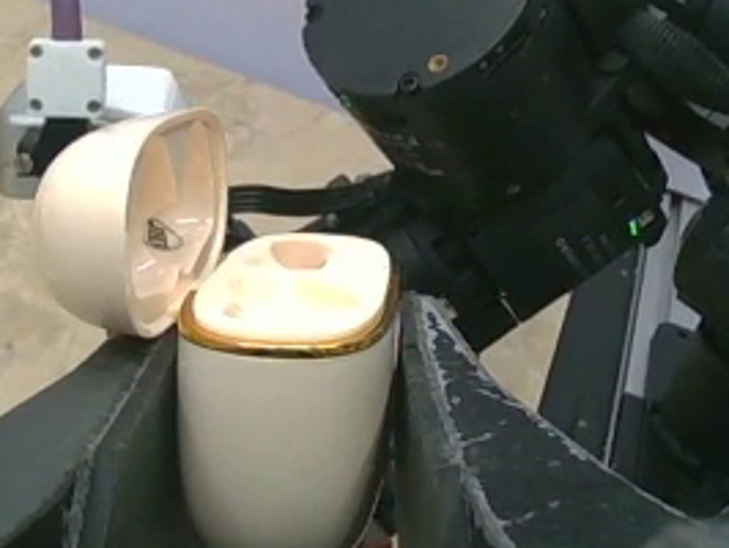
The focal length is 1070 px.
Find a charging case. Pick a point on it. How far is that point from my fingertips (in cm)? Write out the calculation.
Where the fingertips would meet: at (298, 328), depth ≈ 14.8 cm
Charging case: at (283, 431), depth ≈ 10.6 cm
Forward = object depth - fingertip depth = 10.6 - 14.8 = -4.2 cm
Right of the fingertips ≈ 0.1 cm
Down from the fingertips ≈ 0.4 cm
Total distance = √(forward² + right² + down²) = √((-4.2)² + 0.1² + 0.4²) = 4.2 cm
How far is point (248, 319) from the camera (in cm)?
11.1
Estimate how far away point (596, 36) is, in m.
0.253
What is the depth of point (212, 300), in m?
0.116
